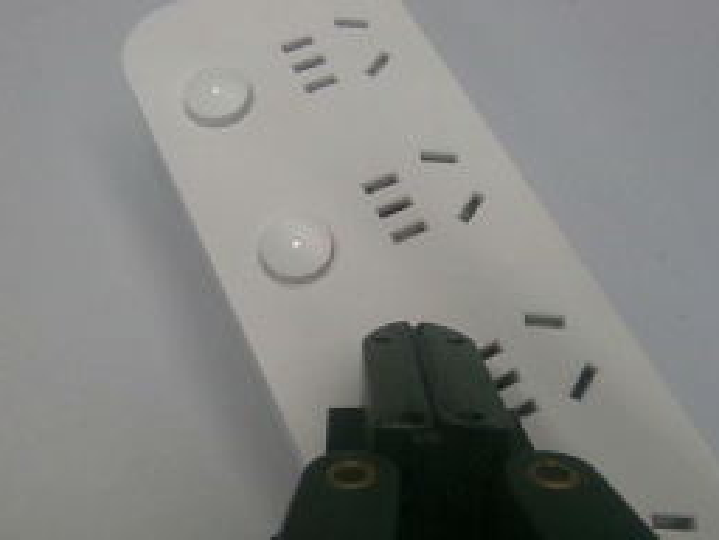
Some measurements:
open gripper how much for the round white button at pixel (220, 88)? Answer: 1.5 centimetres
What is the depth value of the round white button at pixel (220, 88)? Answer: 13.1 centimetres
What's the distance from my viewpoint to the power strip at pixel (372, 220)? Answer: 12.3 centimetres
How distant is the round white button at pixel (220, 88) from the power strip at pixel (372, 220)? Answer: 4.5 centimetres
